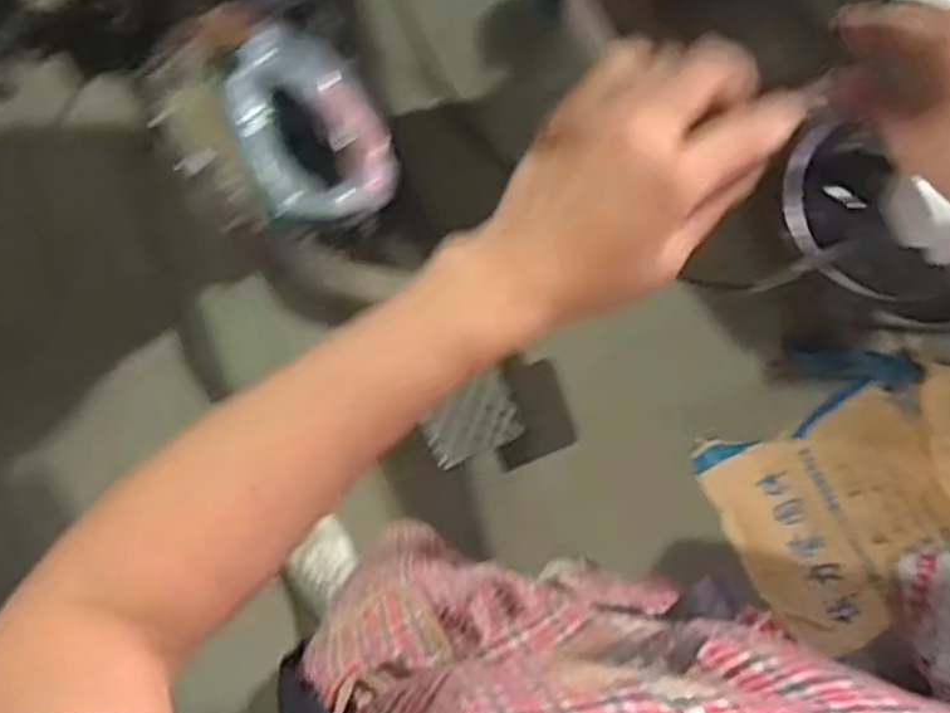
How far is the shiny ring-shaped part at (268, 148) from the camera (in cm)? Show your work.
Edges: (256, 25), (355, 222)
Real size ≈ 19.1 cm
Size in pixels = √((355 − 256)² + (222 − 25)²) = 220 px
Focal length ≈ 850 px
Distance = focal length × real size ÷ size in pixels = 850 × 19.1 ÷ 220 = 73.8 cm
